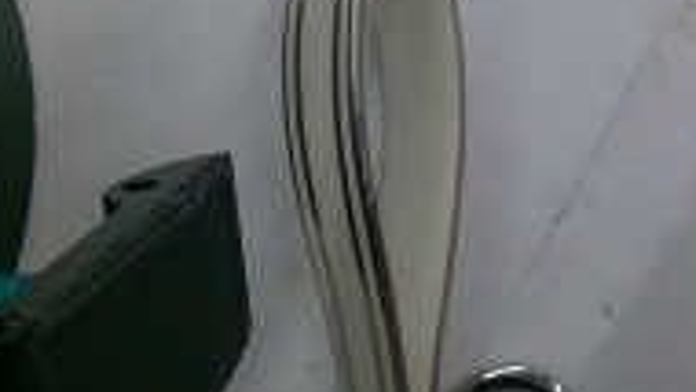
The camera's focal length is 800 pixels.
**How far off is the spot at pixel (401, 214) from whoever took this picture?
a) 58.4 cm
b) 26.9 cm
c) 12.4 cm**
c

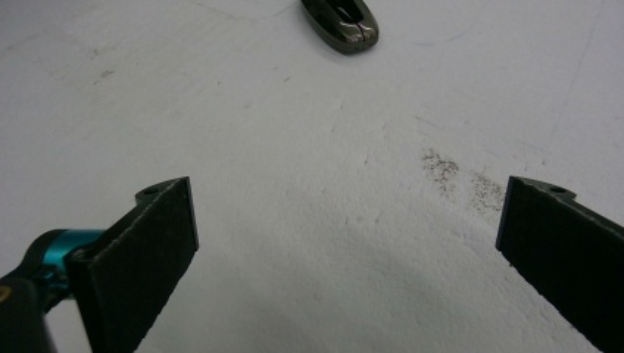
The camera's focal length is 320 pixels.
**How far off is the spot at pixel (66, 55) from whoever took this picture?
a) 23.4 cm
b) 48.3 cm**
a

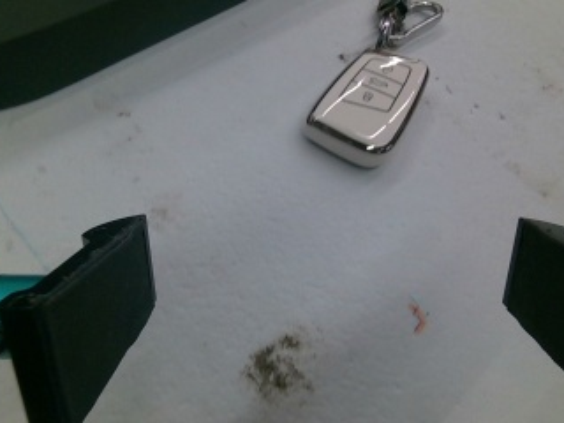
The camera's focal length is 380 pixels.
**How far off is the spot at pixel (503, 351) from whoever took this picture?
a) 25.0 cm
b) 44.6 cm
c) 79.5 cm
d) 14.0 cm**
d

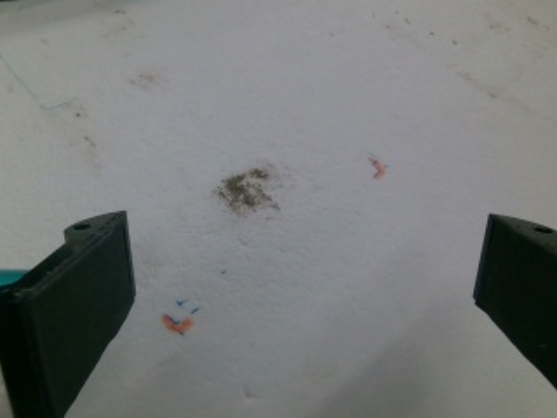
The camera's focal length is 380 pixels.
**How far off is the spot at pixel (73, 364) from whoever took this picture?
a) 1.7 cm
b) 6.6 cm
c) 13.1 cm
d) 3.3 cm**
b

